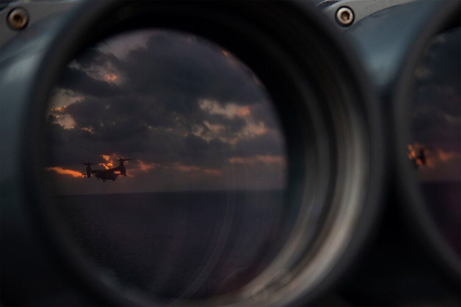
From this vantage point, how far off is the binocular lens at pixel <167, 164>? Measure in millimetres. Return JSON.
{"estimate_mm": 321}
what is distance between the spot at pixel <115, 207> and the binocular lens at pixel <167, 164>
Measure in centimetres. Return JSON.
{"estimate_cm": 2.9}
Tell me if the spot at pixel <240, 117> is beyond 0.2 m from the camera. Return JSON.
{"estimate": true}
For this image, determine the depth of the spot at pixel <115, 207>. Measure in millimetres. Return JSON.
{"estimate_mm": 312}
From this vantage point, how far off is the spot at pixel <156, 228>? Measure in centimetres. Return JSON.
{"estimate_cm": 32.1}
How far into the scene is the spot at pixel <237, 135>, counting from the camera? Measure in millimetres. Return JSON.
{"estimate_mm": 343}
